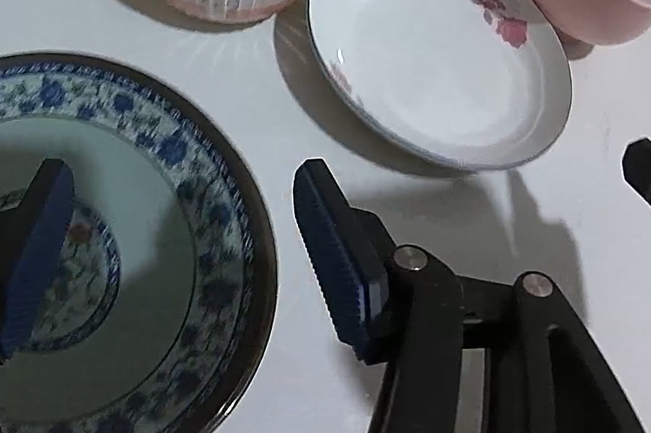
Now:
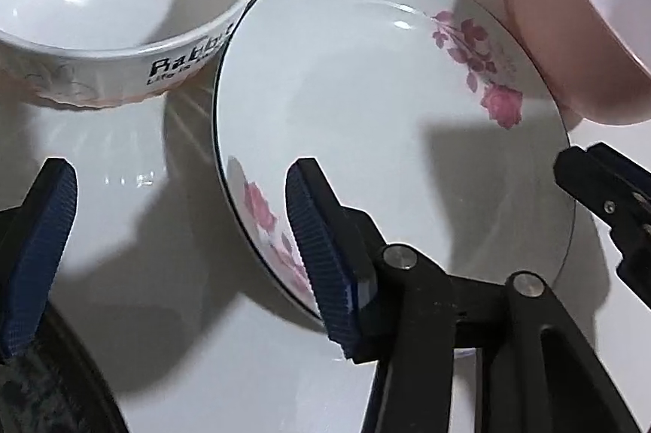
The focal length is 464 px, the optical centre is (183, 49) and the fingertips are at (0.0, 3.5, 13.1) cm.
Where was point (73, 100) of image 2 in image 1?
[221, 12]
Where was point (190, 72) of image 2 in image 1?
out of view
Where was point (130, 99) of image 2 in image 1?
[255, 13]
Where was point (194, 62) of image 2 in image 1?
out of view
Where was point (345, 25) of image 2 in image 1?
out of view
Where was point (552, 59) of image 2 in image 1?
out of view
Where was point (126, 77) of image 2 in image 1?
out of view
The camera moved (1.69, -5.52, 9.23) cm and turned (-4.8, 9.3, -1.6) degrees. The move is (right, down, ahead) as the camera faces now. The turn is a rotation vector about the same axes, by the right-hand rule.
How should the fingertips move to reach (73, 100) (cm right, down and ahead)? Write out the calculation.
Same point in image 1: (221, 12)
Lens distortion: small
Without the rotation = (221, 12) rotated by (4.8, -9.3, 1.6) degrees = (147, -28)
Shift in y = -28 - 100 = -128 px
Pixels from centre = -28 - 49 = -77 px
Depth = (focal length * move down - pixels from centre * move ahead) / shift = (464 * (-5.52) - (-77) * 9.23) / (-128) = (-2561.28 - (-710.71)) / (-128) = -1850.57 / (-128) = 14.5 cm
Right of the camera = (x - centre x) * depth / focal length = (73 - 183) * 14.5 / 464 = -3.4 cm
Down from the camera = (y - centre y) * depth / focal length = (100 - 49) * 14.5 / 464 = 1.6 cm
Offset = (right, down, depth) - fingertips = (-3.4, 1.6, 14.5) - (0.0, 3.5, 13.1) = (-3.4, -1.9, 1.4) cm
Between the fingers? no
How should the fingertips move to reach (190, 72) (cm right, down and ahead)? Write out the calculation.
Same point in image 1: out of view, so can't triangulate
Depth by eye ~ 15.0 cm
Right of the camera = (x - centre x) * depth / focal length = (190 - 183) * 15.0 / 464 = 0.2 cm
Down from the camera = (y - centre y) * depth / focal length = (72 - 49) * 15.0 / 464 = 0.7 cm
Offset = (right, down, depth) - fingertips = (0.2, 0.7, 15.0) - (0.0, 3.5, 13.1) = (0.2, -2.8, 1.9) cm
Between the fingers? no
